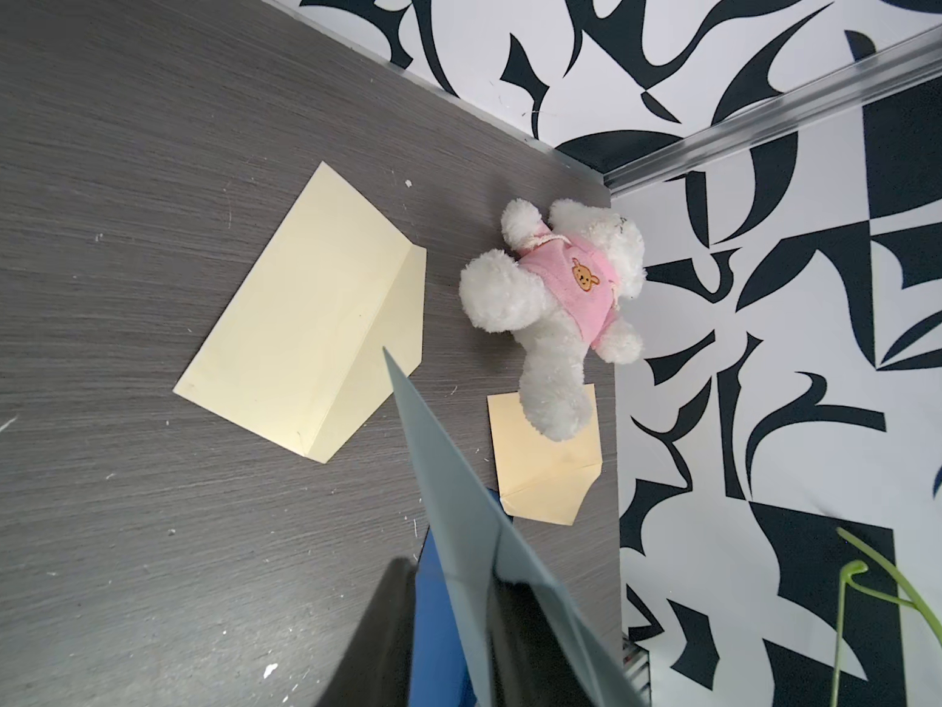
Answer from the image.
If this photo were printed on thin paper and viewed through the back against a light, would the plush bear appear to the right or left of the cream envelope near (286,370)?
left

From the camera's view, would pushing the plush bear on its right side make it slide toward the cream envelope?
yes

